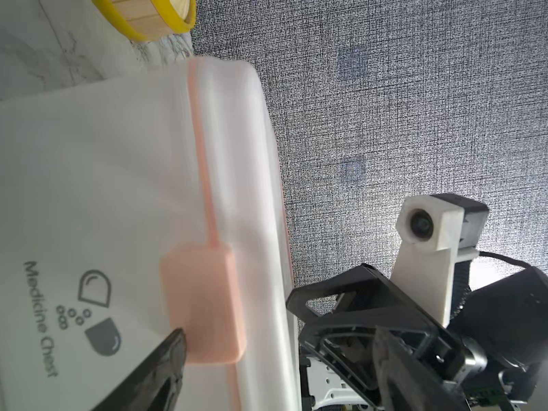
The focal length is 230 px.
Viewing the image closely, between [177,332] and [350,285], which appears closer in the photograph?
[177,332]

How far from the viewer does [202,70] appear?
83 mm

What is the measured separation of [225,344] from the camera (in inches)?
3.68

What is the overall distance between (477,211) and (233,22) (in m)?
0.597

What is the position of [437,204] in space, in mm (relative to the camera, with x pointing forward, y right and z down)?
(143, 102, 0)

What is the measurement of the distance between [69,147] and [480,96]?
2.474ft

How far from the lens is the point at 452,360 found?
136 millimetres

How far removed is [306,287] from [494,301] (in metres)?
0.142

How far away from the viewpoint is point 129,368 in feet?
0.346

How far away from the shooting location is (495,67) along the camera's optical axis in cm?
52.8

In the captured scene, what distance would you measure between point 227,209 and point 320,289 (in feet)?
0.373

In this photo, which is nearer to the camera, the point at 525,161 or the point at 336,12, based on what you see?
the point at 336,12

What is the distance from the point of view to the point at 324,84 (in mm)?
549

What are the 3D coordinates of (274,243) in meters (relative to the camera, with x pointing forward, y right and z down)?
(0.105, 0.000, 0.016)

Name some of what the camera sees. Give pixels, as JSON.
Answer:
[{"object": "peach latch", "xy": [202, 306]}]

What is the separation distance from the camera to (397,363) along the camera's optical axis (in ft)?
0.242

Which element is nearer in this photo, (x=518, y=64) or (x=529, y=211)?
(x=518, y=64)

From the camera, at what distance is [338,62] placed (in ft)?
1.766
